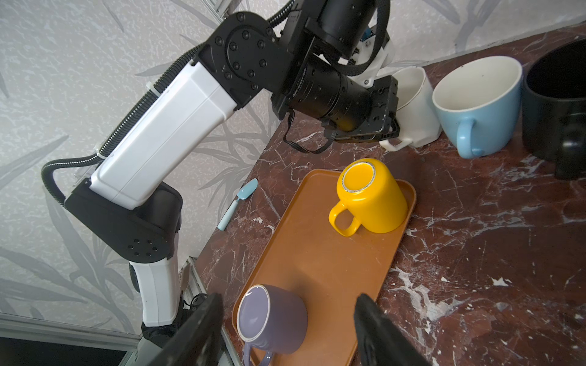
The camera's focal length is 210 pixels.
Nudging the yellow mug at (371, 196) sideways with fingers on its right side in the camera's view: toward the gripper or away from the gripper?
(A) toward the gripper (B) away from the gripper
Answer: A
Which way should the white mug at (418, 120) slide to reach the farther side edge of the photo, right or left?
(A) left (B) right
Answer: A
